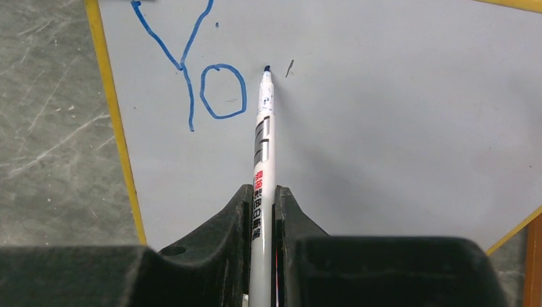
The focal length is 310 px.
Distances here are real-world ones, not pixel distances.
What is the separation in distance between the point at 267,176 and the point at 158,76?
93 mm

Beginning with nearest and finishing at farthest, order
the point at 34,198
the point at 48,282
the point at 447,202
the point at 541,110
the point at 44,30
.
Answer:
the point at 48,282
the point at 541,110
the point at 447,202
the point at 34,198
the point at 44,30

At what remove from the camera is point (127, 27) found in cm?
16.1

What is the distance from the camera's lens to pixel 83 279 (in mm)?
33

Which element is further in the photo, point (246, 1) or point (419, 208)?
point (419, 208)

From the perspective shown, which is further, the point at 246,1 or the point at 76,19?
the point at 76,19

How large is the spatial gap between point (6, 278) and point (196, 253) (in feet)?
0.137

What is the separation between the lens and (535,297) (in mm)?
366

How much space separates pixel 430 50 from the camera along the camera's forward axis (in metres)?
0.168

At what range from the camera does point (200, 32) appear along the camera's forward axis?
0.163 meters

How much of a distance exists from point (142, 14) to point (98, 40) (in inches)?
1.17

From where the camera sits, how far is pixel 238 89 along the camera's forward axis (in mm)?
186

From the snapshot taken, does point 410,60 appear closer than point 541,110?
Yes

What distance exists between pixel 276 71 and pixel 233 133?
0.054 metres

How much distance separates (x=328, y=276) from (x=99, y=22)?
0.175 metres

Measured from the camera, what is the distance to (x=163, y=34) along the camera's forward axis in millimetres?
164

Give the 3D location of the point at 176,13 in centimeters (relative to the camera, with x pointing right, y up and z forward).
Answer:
(-4.7, 7.0, 15.6)

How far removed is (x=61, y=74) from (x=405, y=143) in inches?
14.56

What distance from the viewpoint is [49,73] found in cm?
35.6

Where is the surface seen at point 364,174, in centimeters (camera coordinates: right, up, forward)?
(7.1, -1.6, 23.7)

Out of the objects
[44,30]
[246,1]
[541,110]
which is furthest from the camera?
[44,30]

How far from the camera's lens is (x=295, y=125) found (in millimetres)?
205

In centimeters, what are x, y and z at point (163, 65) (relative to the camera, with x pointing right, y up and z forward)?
(-6.0, 4.9, 17.5)
